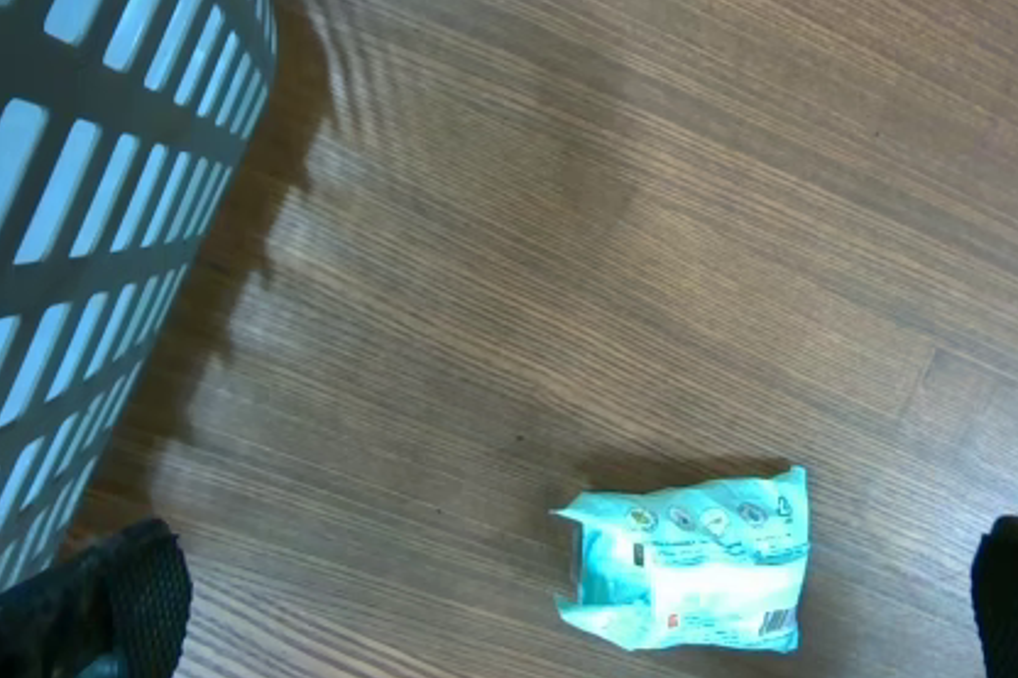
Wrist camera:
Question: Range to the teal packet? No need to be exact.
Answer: 0.32m

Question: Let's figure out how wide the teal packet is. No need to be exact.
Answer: 0.06m

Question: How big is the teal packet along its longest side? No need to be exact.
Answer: 0.10m

